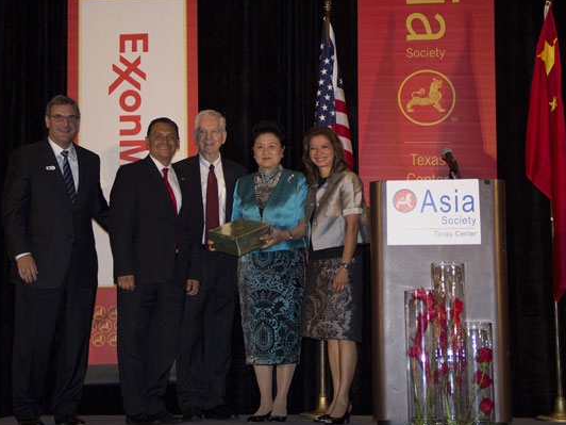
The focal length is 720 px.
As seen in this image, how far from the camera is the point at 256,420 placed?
13.4 ft

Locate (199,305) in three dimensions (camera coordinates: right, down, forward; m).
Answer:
(-0.50, 0.55, 4.27)

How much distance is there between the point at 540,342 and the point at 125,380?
270 cm

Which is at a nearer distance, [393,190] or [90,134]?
[393,190]

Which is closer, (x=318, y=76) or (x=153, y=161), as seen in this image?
(x=153, y=161)

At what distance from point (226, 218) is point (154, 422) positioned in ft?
4.08

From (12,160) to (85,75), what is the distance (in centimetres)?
121

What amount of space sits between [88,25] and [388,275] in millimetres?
3173

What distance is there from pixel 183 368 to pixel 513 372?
218cm

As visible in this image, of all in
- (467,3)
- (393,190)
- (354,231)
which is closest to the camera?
(393,190)

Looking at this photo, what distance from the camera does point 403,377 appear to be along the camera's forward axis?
3.23 metres

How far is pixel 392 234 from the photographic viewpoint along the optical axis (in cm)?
332

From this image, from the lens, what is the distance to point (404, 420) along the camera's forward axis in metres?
3.19

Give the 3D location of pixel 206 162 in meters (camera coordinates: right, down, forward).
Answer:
(-0.47, -0.31, 4.44)

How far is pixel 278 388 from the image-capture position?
4131 mm

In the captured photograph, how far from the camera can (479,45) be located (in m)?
4.93

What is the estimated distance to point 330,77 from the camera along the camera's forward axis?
478cm

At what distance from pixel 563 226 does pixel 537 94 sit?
0.88 meters

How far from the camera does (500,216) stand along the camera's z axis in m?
3.28

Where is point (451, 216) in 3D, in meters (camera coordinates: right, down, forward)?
(0.77, 0.02, 3.27)

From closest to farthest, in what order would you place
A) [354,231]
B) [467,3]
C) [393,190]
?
1. [393,190]
2. [354,231]
3. [467,3]

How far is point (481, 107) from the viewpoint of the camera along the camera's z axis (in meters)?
4.88

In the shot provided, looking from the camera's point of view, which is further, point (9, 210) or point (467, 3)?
point (467, 3)
